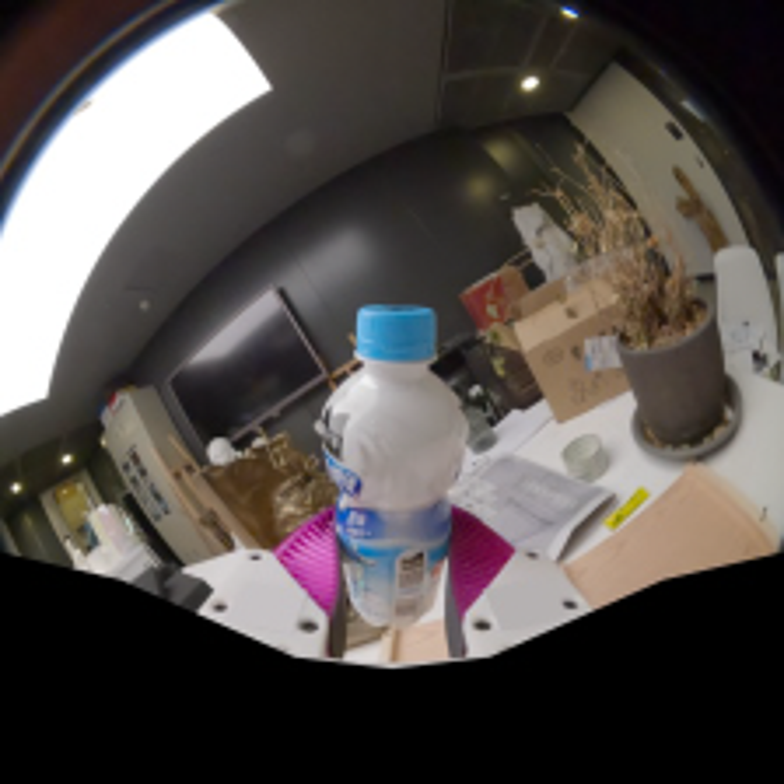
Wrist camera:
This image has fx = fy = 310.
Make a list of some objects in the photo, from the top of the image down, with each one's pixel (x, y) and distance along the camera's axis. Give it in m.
cardboard box: [554, 323], 0.653 m
wall-mounted television: [260, 358], 2.390 m
small glass bowl: [586, 460], 0.447 m
brown paper bag: [274, 488], 0.678 m
yellow marker: [642, 495], 0.329 m

